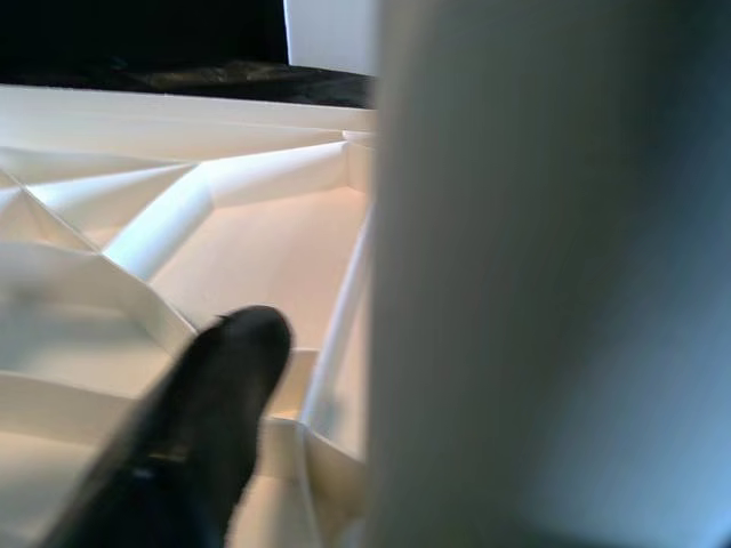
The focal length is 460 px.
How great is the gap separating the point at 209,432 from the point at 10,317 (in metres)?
0.15

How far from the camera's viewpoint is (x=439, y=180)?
7.8 centimetres

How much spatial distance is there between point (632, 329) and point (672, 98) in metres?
0.02

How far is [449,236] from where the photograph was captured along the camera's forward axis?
0.260ft

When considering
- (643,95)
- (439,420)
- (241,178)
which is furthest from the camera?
(241,178)

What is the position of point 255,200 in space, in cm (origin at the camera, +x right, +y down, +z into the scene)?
(-6.2, -3.8, 26.0)

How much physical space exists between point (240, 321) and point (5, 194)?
0.689 ft

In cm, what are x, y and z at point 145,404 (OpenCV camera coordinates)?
(-3.1, 1.9, 6.5)

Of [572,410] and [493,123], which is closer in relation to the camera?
[572,410]

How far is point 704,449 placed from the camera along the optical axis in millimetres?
49

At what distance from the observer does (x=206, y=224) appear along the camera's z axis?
236 mm

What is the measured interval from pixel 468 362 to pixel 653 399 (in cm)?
2.0

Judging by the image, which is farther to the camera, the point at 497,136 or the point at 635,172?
the point at 497,136

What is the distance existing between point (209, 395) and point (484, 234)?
4.9cm

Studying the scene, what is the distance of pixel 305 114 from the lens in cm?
31.4

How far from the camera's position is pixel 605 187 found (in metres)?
0.04

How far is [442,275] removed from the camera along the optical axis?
2.60 inches

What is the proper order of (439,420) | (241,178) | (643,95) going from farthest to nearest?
(241,178), (439,420), (643,95)

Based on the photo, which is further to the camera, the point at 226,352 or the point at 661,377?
the point at 226,352

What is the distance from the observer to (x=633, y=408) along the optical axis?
0.05 metres

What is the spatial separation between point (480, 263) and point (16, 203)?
0.796 ft

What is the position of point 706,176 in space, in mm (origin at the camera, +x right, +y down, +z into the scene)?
(31, -8, 42)

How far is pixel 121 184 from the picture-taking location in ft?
0.80
